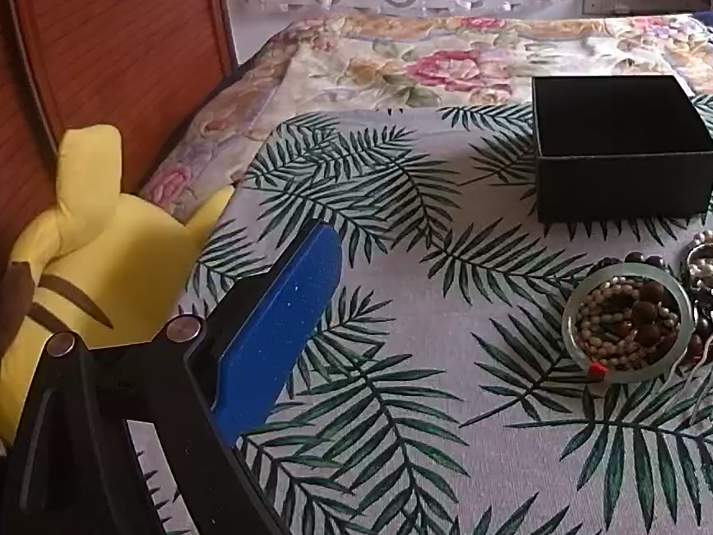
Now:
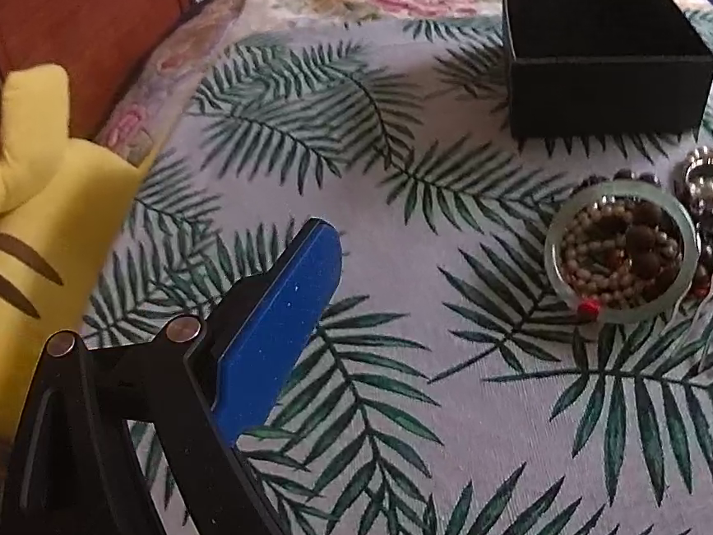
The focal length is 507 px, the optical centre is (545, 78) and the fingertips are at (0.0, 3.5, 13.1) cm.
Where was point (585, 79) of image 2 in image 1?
[601, 173]
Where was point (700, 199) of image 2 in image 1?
[698, 279]
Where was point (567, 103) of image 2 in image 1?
[587, 191]
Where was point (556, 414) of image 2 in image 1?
[565, 455]
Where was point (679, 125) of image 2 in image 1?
[688, 210]
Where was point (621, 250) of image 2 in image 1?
[629, 322]
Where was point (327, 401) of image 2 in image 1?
[373, 439]
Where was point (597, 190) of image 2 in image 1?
[609, 271]
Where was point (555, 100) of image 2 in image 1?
[576, 189]
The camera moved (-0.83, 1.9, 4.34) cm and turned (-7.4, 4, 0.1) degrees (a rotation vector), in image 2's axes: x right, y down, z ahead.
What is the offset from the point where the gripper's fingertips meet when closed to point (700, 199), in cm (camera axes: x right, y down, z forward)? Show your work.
Match in image 1: (698, 279)
Lens distortion: too large to triangulate
Depth by eye ~ 24.5 cm
Right of the camera ~ 7.9 cm
Down from the camera ~ 6.2 cm
Offset = (right, down, depth) - fingertips = (7.9, 6.2, 24.5) - (0.0, 3.5, 13.1) = (7.9, 2.7, 11.4) cm
If I closed now, would that point be between the fingertips? no
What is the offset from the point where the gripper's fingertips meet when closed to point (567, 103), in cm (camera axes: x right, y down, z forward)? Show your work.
Match in image 1: (587, 191)
Lens distortion: too large to triangulate
Depth by eye ~ 30.2 cm
Right of the camera = (x - centre x) * depth / focal length = (567 - 545) * 30.2 / 507 = 1.3 cm
Down from the camera = (y - centre y) * depth / focal length = (103 - 78) * 30.2 / 507 = 1.5 cm
Offset = (right, down, depth) - fingertips = (1.3, 1.5, 30.2) - (0.0, 3.5, 13.1) = (1.3, -2.0, 17.1) cm
If I closed now, would that point be between the fingertips? no
